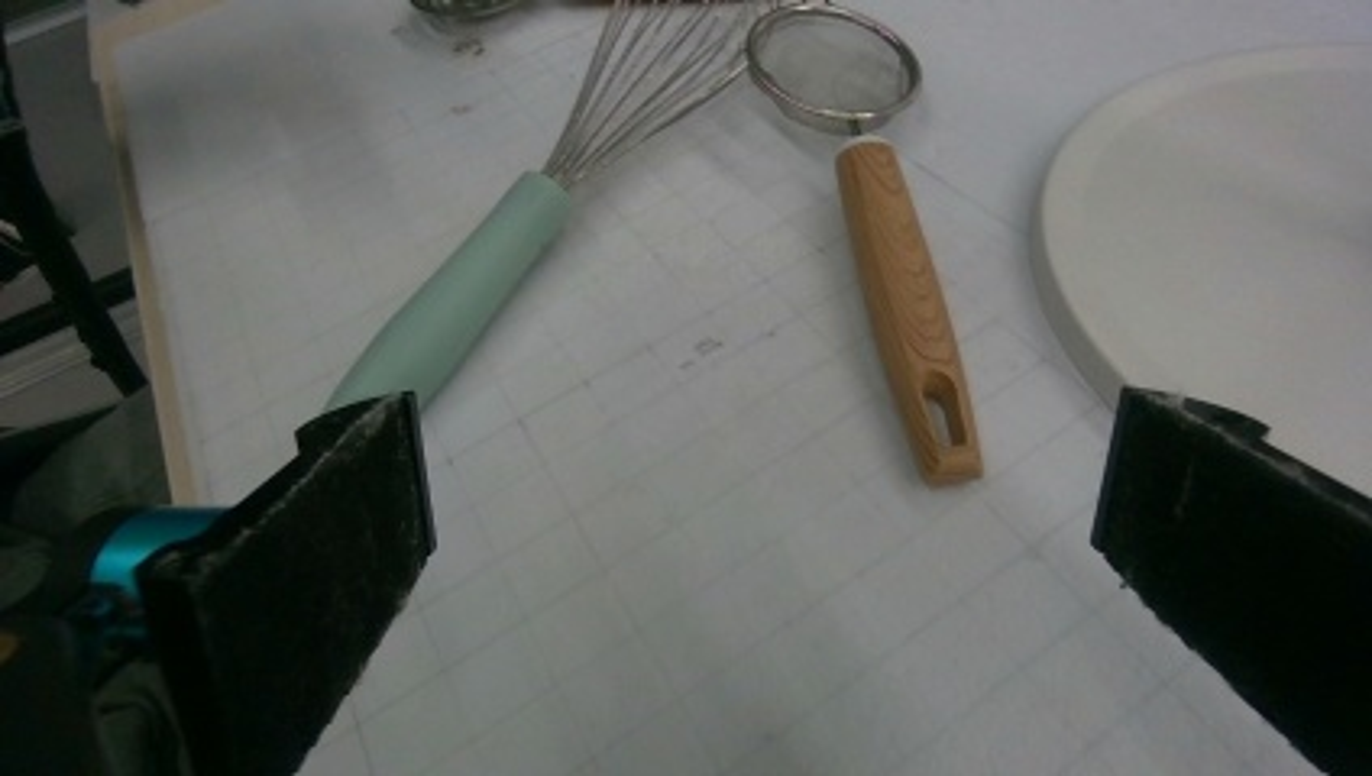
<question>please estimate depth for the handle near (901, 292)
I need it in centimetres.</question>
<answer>20.6 cm</answer>
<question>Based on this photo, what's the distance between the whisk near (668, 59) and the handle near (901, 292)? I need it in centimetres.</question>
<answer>18.9 cm</answer>
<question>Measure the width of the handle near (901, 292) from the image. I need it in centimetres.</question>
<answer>2.1 cm</answer>
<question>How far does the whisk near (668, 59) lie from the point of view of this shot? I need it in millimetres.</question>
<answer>329 mm</answer>
